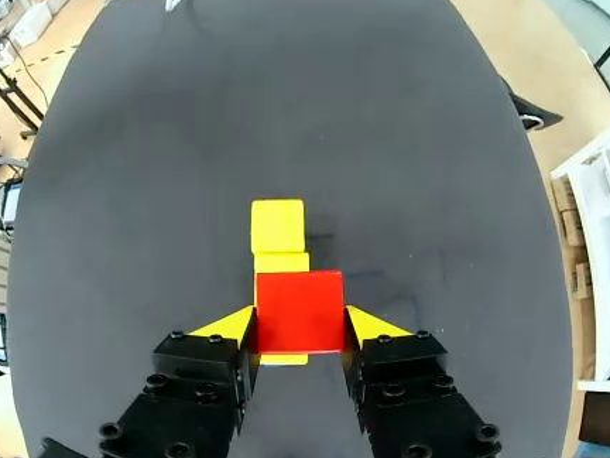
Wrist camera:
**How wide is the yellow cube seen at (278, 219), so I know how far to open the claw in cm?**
3.0 cm

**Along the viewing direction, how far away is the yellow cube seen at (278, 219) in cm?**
16.9 cm

